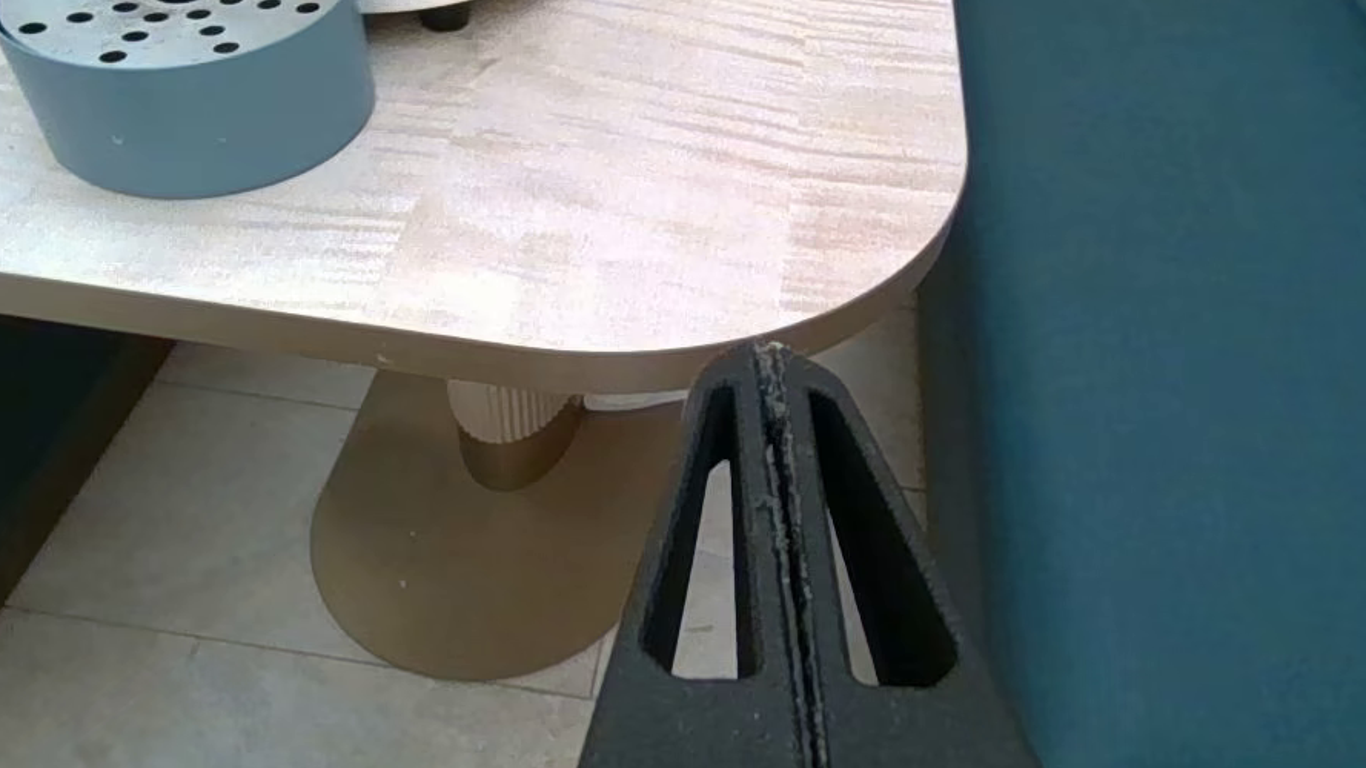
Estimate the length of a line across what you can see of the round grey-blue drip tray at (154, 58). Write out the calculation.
Physical span: about 12.0 cm
Edges: (21, 88), (359, 13)
Span in the image = sqrt((359 - 21)^2 + (88 - 13)^2) = 346 px
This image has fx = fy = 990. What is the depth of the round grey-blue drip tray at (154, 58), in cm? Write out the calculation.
Depth = focal length * physical span / span in the image = 990 * 12.0 / 346 = 34.3 cm
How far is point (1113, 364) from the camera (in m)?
0.680
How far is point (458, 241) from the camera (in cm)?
37.8
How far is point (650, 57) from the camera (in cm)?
47.7
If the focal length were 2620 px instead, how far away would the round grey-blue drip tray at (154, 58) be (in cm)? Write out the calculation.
Depth = focal length * physical span / span in the image = 2620 * 12.0 / 346 = 90.9 cm
